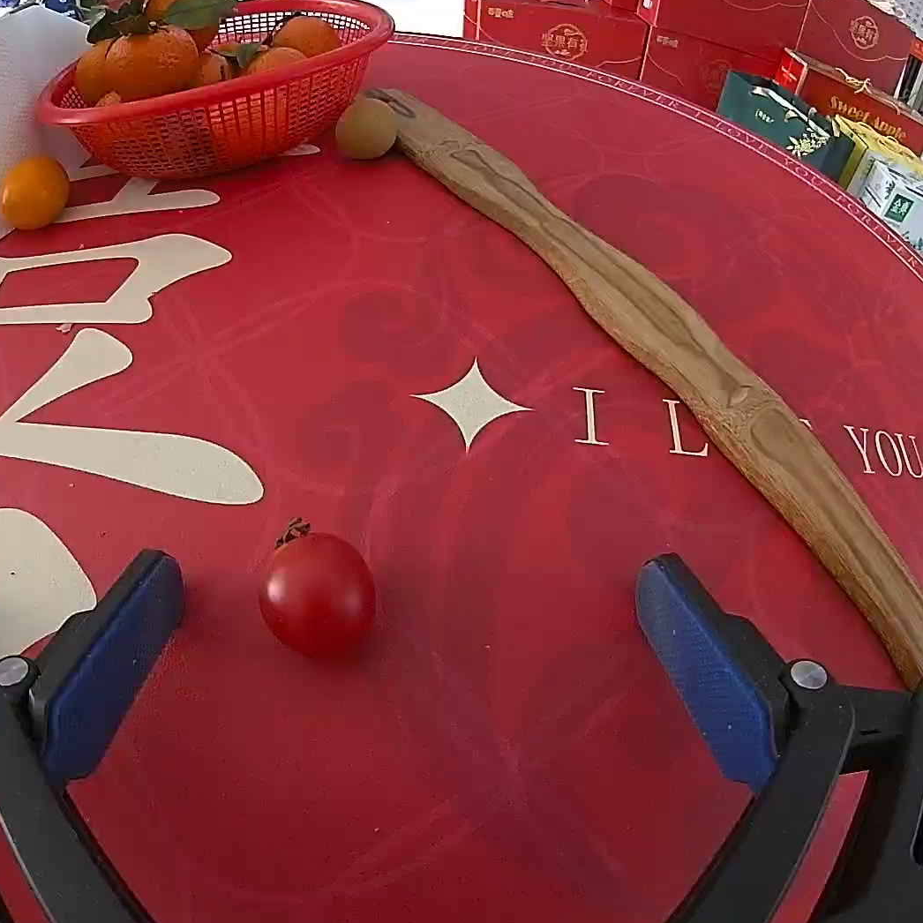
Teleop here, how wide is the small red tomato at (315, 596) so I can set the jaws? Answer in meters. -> That'd be about 0.021 meters.
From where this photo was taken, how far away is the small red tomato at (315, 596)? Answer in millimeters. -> The depth is 92 millimeters.
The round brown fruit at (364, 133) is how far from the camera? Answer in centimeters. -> I'd say 19.8 centimeters.
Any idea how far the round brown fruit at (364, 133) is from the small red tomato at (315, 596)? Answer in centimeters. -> That's roughly 17.7 centimeters.
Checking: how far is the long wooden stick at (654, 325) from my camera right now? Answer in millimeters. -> It's roughly 146 millimeters from the lens.
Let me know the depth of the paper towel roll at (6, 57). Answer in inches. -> It's roughly 6.0 inches from the lens.
